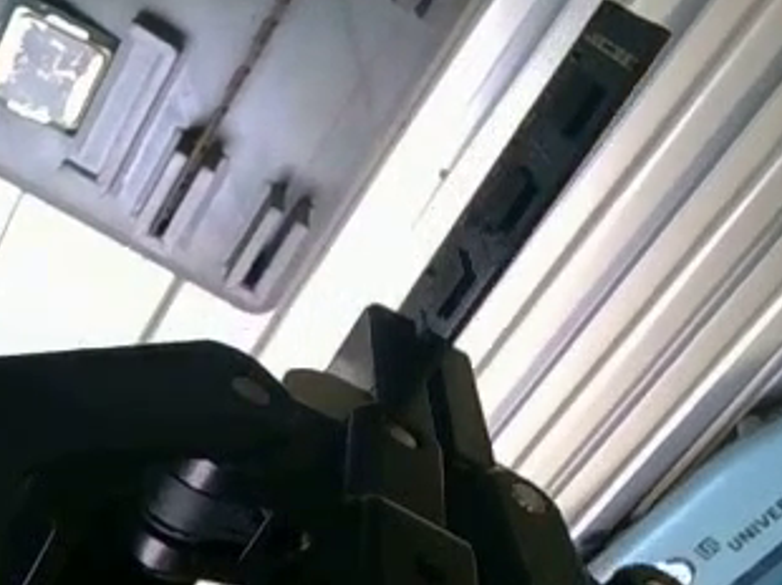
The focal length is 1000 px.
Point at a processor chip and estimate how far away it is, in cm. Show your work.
Position in the image: (44, 66)
Endpoints: (19, 114), (67, 18)
Span in pixels = sqrt((67 - 19)^2 + (114 - 18)^2) = 107 px
Actual span ≈ 3.5 cm
Distance = focal length * actual span / span in pixels = 1000 * 3.5 / 107 = 32.7 cm
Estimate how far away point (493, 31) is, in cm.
33.4
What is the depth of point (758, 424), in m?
0.394
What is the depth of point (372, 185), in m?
0.359
